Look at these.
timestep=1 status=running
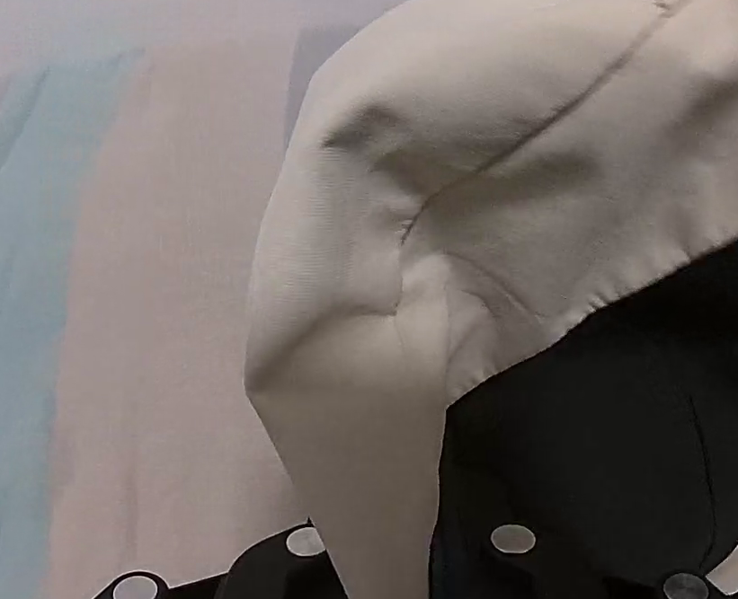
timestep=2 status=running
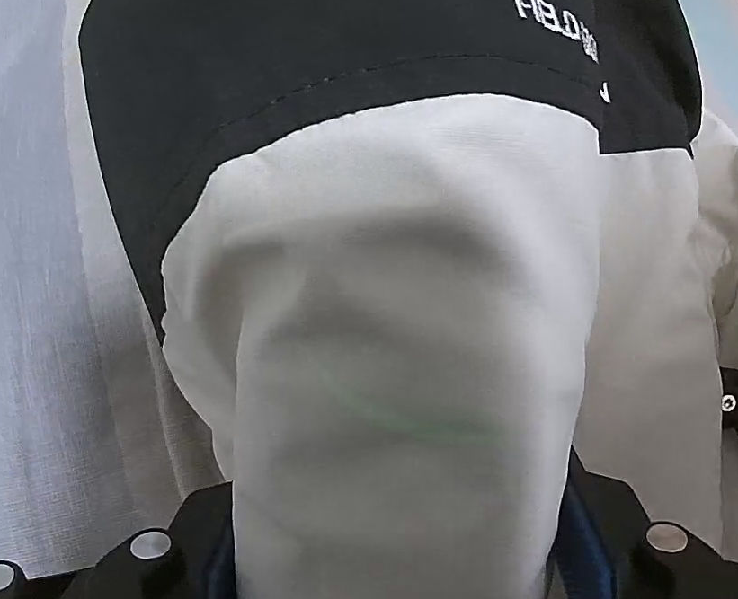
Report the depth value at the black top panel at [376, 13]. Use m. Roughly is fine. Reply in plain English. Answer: 0.08 m, roughly.
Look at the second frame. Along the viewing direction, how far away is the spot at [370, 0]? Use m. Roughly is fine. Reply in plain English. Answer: Depth: 0.08 m.
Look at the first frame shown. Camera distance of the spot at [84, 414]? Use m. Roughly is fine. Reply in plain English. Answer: Roughly 0.26 m.
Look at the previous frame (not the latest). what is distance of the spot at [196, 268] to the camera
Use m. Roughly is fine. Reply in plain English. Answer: Maybe 0.31 m.
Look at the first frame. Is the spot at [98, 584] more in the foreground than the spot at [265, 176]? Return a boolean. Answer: true
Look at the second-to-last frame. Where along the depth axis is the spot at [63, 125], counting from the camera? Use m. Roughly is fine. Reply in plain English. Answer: About 0.38 m.
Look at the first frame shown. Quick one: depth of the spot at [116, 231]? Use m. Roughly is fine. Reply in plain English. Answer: Roughly 0.33 m from the viewpoint.
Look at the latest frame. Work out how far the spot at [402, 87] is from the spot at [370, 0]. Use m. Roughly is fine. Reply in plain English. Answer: The distance is about 0.02 m.
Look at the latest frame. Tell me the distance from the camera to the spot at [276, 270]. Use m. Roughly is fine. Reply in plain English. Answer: Estimated at 0.08 m.
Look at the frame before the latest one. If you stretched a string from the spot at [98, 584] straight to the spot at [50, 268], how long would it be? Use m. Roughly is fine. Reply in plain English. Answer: About 0.20 m.
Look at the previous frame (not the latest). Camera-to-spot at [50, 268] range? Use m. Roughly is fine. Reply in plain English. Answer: The spot at [50, 268] sits about 0.31 m away.
